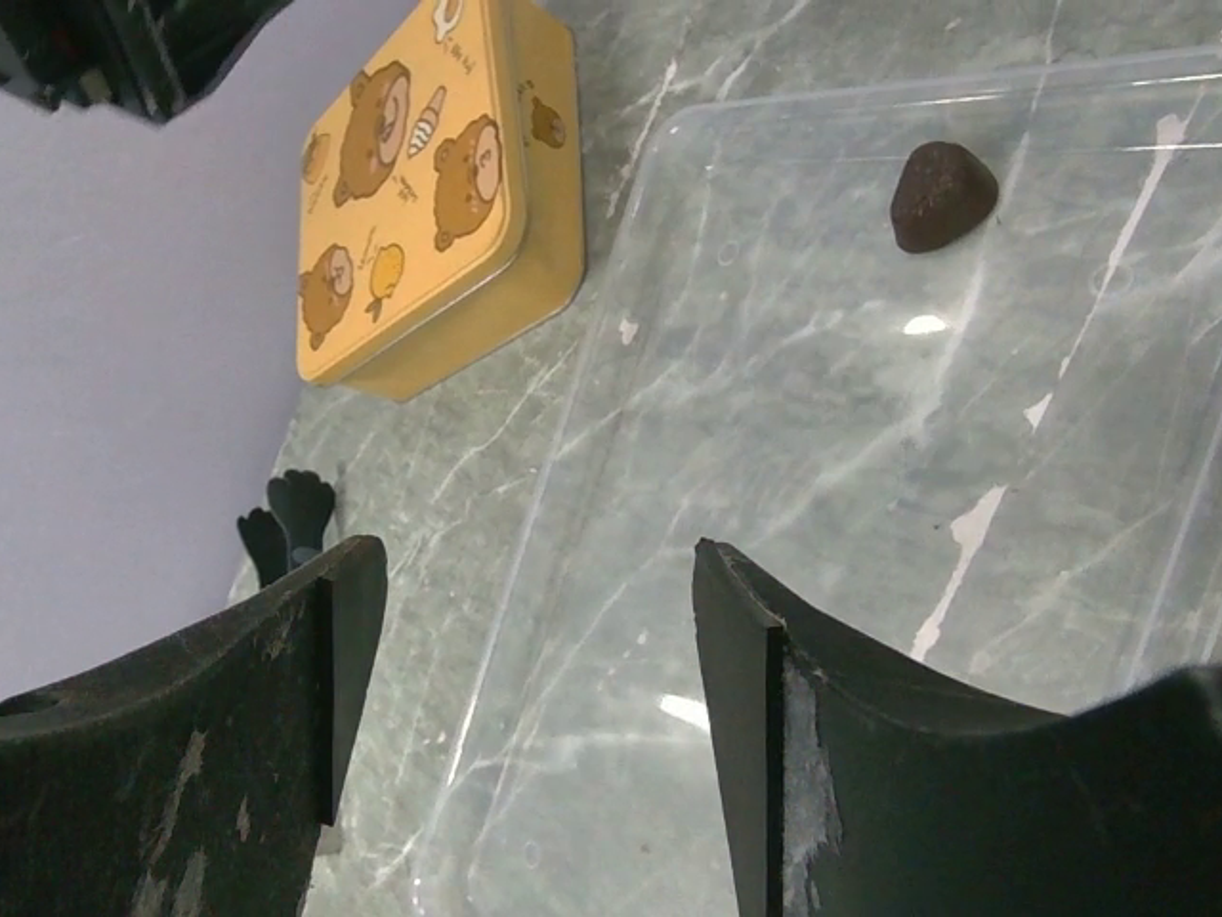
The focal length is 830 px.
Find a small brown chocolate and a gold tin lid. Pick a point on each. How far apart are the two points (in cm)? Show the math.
Small brown chocolate: at (946, 195), depth ≈ 25.7 cm
Gold tin lid: at (411, 151), depth ≈ 42.9 cm
Offset across the image ≈ 21.4 cm
Depth offset = 42.9 - 25.7 = 17.2 cm
Total distance = sqrt(offset across the image^2 + depth offset^2) = sqrt(21.4^2 + 17.2^2) = 27.5 cm
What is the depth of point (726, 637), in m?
0.118
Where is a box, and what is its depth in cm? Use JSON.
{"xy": [440, 256], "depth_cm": 39.2}
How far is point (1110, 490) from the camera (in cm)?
22.1
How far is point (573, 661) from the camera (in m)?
0.358
